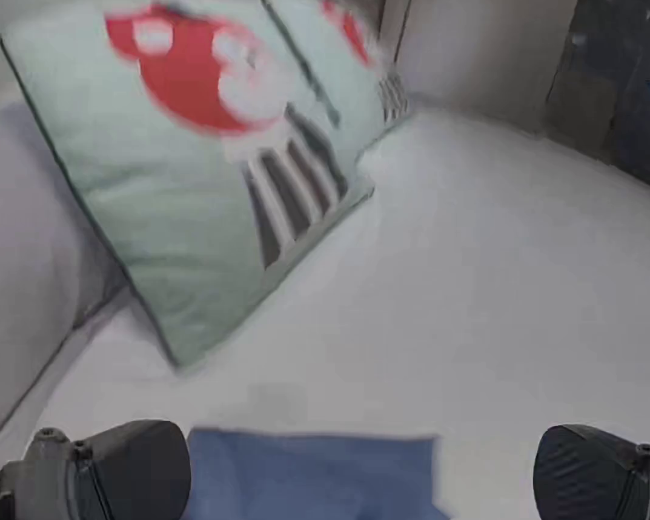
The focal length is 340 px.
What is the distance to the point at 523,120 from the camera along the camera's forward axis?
2184 mm

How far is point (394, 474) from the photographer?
241 mm

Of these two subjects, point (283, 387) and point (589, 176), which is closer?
point (283, 387)

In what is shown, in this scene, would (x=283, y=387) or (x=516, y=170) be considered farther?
(x=516, y=170)

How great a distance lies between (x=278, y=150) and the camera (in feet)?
1.19

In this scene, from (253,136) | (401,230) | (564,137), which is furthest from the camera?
(564,137)

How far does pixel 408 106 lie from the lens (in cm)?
86.6

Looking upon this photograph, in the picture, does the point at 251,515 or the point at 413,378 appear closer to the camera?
the point at 251,515

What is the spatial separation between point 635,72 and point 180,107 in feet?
9.93

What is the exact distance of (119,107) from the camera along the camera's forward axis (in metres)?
0.26

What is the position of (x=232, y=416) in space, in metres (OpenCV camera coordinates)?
(-0.084, 0.137, 0.279)

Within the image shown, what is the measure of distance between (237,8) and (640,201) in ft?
3.87

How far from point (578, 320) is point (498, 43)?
7.960 feet

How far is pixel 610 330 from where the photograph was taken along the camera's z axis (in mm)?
367

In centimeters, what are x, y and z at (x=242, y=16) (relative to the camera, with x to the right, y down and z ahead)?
(-11.8, -32.0, 37.7)

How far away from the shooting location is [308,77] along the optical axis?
2.124 ft

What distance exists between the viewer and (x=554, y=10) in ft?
5.35

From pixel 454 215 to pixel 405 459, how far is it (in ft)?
1.36

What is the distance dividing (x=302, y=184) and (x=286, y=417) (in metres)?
0.24

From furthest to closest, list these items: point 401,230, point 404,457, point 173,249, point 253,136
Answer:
point 401,230 > point 253,136 > point 173,249 > point 404,457

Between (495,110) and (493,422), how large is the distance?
2.58 m

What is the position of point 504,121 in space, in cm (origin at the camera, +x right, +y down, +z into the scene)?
(134.6, -107.3, 225.0)

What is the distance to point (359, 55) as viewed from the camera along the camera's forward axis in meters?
0.68
